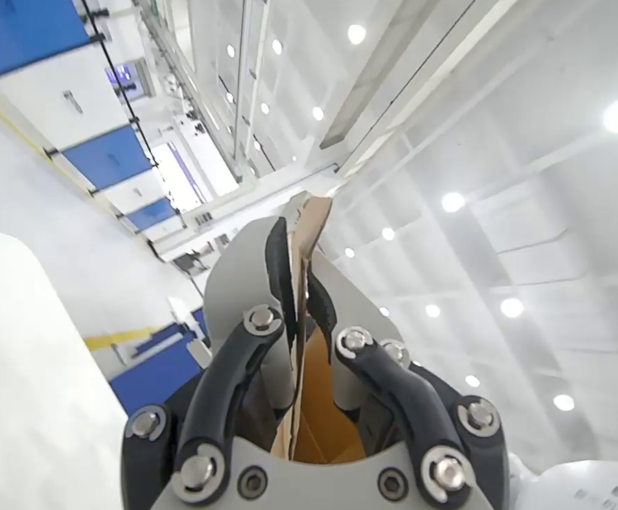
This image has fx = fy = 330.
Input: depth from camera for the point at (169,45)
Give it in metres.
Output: 6.212 metres
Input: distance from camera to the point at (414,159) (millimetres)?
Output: 4295 millimetres
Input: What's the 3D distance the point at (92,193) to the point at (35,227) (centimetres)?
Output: 246.5 centimetres
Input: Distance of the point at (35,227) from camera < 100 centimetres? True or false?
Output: false
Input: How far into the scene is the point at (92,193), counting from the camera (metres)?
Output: 4.706 metres
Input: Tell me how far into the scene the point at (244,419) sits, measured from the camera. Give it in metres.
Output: 0.078 metres
